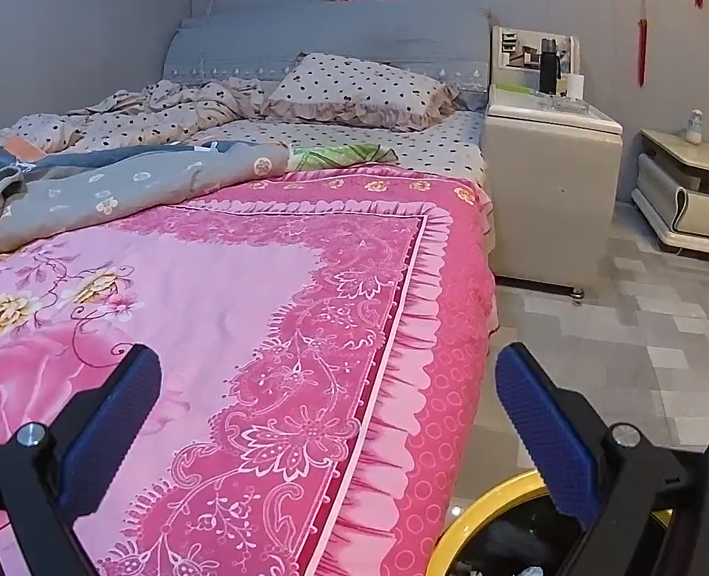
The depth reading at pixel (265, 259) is five hundred sixty-nine millimetres.
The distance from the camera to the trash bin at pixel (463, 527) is two hundred eighty-three millimetres.
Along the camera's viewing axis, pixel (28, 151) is nine hundred eighty-three millimetres out.
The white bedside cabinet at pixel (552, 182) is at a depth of one thousand one hundred forty-eight millimetres.
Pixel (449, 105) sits one thousand six hundred seventy-two millimetres from the camera.
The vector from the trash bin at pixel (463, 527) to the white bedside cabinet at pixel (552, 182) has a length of one thousand one hundred twenty-eight millimetres.
